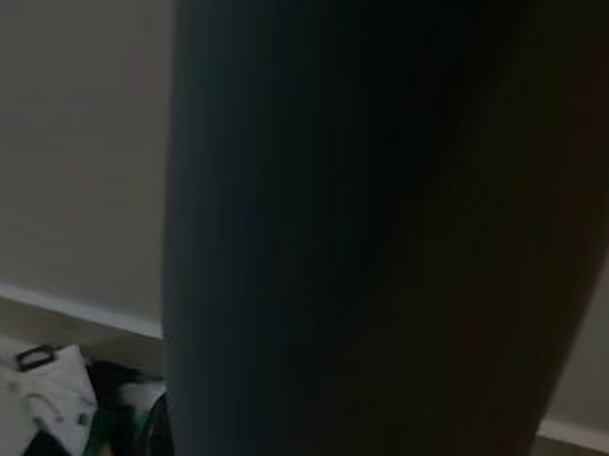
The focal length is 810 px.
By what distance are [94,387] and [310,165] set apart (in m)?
0.905

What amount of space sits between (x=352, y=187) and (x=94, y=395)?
88.2cm

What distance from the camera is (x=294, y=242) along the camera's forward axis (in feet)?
0.185

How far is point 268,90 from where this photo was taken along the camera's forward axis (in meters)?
0.054

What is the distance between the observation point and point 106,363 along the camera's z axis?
0.929m

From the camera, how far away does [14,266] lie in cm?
88.2

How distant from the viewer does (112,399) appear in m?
0.865

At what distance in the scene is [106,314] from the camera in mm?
878

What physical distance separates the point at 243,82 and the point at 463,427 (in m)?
0.030

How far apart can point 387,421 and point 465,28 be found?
28 millimetres

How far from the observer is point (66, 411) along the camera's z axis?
0.858 m

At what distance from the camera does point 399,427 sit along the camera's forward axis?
6.0 cm

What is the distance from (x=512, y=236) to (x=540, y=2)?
1.5 centimetres

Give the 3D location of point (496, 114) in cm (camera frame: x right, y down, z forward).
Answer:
(1.2, -0.7, 5.1)

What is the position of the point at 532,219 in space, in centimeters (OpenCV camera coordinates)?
(1.5, -0.1, 5.4)

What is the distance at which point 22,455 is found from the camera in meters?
0.869

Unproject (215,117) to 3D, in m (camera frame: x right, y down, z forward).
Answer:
(-0.006, -0.008, 0.057)
